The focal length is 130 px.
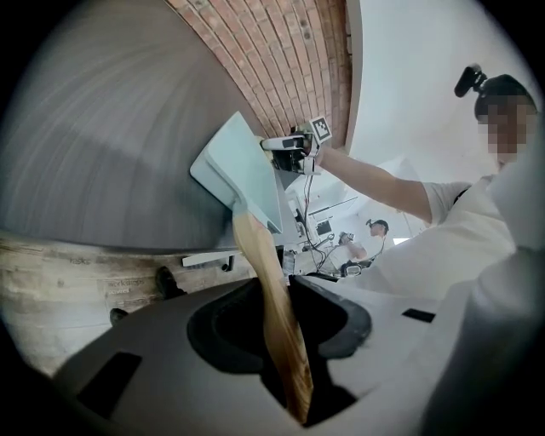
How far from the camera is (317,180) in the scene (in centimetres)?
137.8

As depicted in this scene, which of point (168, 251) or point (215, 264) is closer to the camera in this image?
point (168, 251)

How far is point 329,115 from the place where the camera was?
0.798 metres

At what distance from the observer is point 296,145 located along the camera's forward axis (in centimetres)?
28.8

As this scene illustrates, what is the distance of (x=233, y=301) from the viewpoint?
0.202 feet

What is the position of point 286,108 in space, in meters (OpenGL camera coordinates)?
(0.077, 0.703, -0.693)

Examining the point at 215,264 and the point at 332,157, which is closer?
the point at 332,157

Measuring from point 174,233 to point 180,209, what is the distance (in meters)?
0.023

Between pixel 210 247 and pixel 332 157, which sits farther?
pixel 332 157

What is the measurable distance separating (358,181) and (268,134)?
0.789 m

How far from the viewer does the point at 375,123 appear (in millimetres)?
742

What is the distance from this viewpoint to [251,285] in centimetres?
8.3

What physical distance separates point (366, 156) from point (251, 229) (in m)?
1.615

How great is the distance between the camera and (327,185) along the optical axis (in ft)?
4.982

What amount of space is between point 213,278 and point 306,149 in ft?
3.969

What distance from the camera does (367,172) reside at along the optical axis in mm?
320

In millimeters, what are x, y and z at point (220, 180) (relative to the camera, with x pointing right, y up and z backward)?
(-54, 35, -120)
